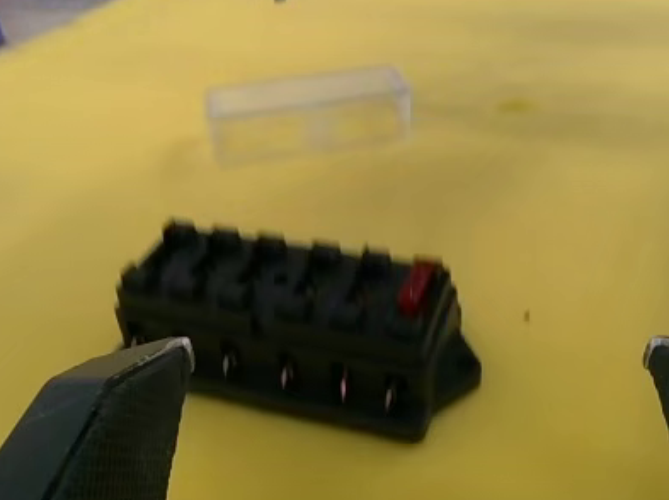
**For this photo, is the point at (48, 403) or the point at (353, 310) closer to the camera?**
the point at (48, 403)

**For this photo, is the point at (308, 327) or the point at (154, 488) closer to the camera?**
the point at (154, 488)

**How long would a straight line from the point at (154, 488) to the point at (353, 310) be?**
~8.9 centimeters

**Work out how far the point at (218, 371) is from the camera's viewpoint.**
~18.2 centimeters

